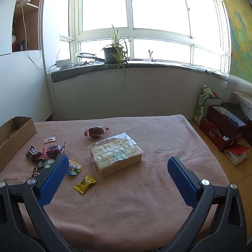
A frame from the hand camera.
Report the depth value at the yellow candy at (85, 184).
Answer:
21.6 centimetres
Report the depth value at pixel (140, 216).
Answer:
16.6 centimetres
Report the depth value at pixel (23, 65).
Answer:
43.2 centimetres
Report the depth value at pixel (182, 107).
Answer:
86.6 centimetres
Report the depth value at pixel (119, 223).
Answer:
15.5 centimetres
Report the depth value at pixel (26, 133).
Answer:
32.9 centimetres
